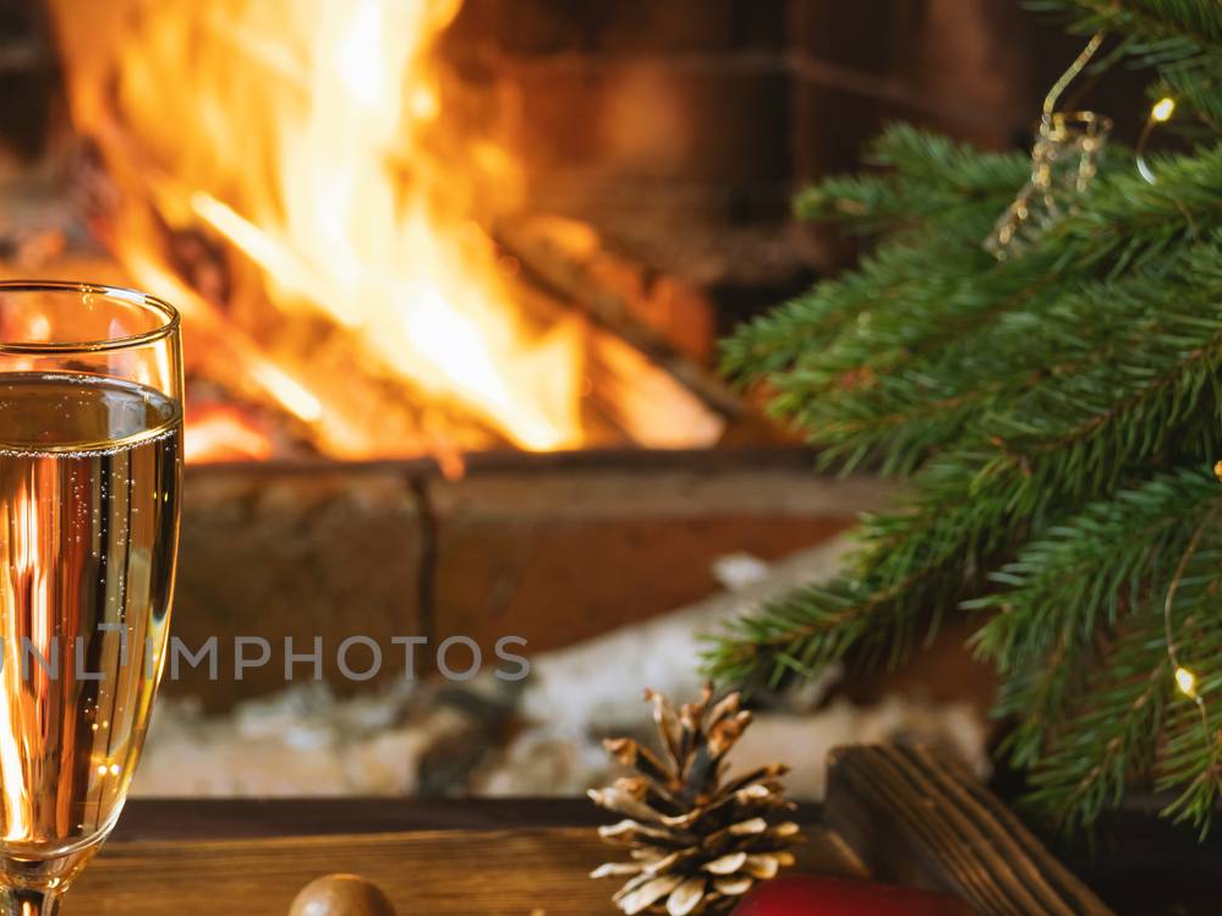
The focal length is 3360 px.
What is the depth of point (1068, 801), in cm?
87.2
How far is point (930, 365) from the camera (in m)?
0.951
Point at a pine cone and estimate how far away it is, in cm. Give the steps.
Pixel: (694, 812)
Edge pixels: (689, 914), (708, 685)
Size in the image = √((708 - 689)² + (914 - 685)²) = 230 px
Physical size ≈ 5.8 cm
Depth = focal length · physical size / size in the image = 3360 · 5.8 / 230 = 84.7 cm
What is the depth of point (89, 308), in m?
0.694
